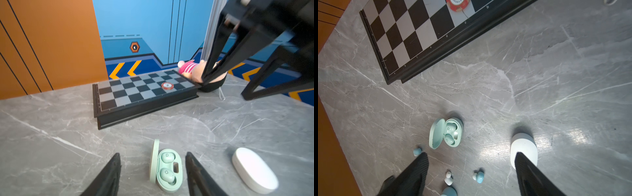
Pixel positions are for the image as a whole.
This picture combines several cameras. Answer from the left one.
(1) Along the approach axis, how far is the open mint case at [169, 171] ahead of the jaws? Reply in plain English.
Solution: The approach-axis offset between the TCP and the open mint case at [169, 171] is 3.7 cm.
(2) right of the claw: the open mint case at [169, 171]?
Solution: yes
